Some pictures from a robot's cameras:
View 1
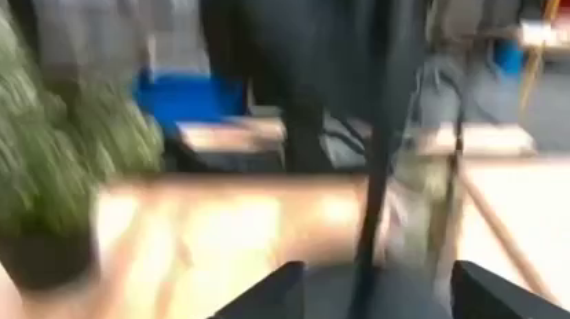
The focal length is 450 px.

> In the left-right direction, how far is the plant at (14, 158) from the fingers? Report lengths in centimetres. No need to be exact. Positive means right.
-21
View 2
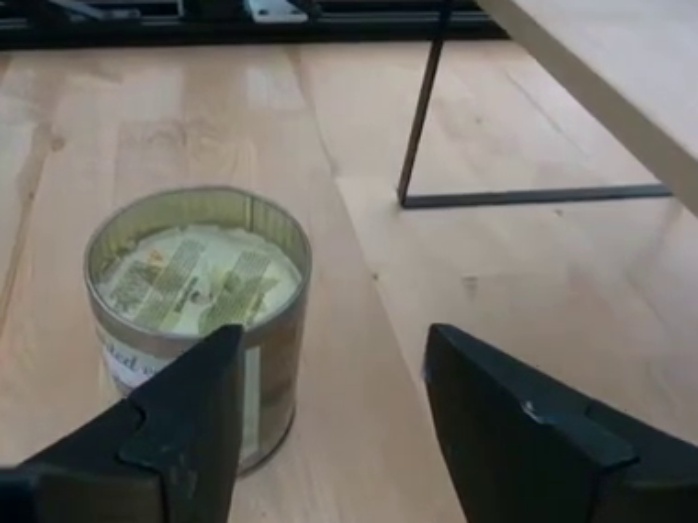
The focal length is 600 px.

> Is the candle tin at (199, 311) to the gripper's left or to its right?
left
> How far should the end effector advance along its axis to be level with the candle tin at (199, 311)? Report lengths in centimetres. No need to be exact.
9
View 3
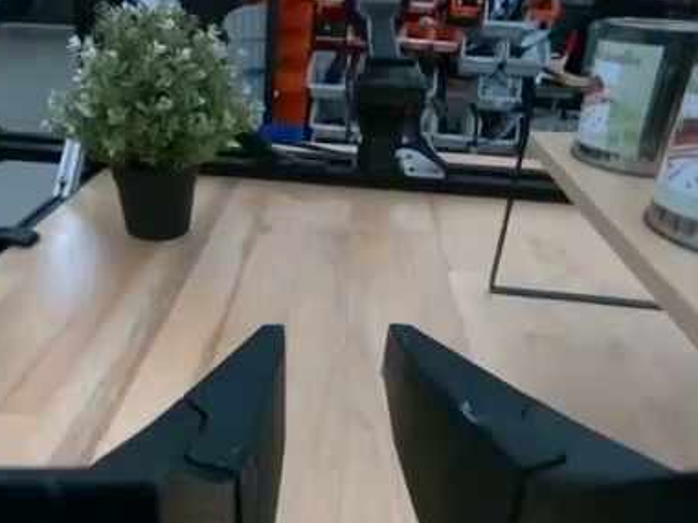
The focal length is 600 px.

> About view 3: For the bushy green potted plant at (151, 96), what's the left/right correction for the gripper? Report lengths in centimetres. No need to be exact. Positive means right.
-12
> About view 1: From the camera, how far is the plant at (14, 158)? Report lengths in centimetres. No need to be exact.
28
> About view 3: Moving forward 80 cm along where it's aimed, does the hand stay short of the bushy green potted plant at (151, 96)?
No
